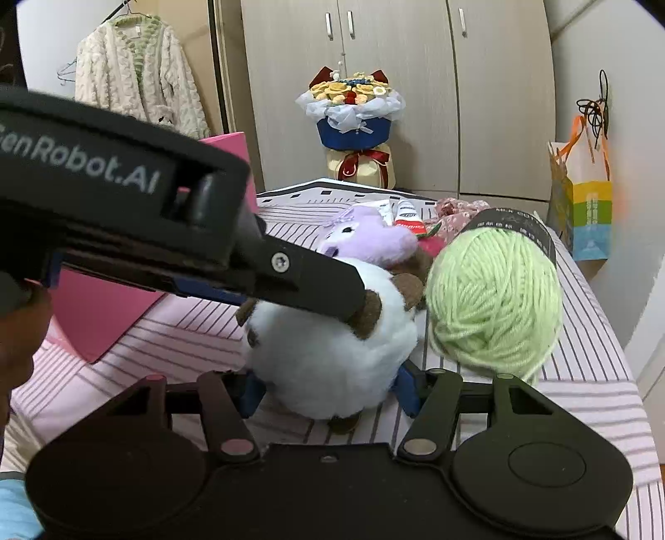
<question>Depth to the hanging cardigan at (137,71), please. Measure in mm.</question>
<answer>Looks like 778 mm.</answer>
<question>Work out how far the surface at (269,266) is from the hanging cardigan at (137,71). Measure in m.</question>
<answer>About 1.283 m.</answer>
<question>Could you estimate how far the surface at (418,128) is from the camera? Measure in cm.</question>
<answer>Somewhere near 88.1 cm.</answer>
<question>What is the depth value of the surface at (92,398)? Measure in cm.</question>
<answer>15.5 cm or so.</answer>
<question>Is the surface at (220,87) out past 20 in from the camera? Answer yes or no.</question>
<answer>Yes</answer>
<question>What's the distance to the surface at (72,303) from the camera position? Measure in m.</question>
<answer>Roughly 0.162 m from the viewpoint.</answer>
